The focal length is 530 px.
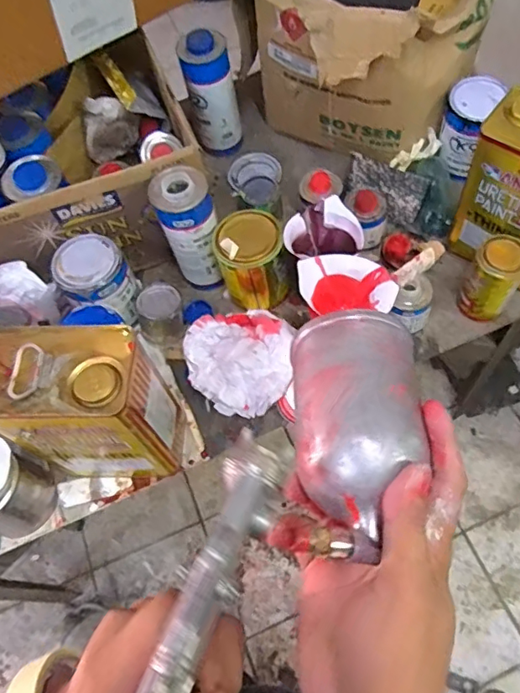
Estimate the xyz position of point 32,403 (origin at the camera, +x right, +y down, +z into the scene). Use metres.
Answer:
(-0.232, 0.059, 0.550)

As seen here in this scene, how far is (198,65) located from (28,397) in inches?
24.96

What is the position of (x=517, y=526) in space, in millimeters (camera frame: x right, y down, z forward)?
(668, 467, 1326)

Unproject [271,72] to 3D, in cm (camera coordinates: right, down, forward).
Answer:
(2.1, -48.3, 93.1)

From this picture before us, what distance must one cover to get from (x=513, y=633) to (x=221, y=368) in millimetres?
1020

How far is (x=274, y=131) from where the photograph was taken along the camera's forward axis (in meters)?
1.077

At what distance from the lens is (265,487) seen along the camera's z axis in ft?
0.777

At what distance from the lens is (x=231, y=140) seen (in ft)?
3.387

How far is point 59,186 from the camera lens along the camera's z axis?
769mm

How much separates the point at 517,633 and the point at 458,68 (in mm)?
1234

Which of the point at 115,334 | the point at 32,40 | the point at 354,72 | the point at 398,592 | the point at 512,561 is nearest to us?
the point at 398,592

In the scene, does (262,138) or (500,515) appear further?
(500,515)

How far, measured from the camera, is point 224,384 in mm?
784

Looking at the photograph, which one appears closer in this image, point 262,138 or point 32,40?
point 32,40

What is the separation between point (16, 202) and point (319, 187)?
46.4 cm

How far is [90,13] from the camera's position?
752 millimetres

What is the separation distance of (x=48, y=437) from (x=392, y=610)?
480mm

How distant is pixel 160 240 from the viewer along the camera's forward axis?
2.932ft

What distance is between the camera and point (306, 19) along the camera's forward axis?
2.572 ft

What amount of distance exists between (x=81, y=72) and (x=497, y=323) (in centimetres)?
77.8

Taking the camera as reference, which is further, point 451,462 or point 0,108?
point 0,108

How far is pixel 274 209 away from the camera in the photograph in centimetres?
95.1

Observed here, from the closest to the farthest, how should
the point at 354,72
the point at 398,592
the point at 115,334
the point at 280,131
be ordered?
the point at 398,592
the point at 115,334
the point at 354,72
the point at 280,131
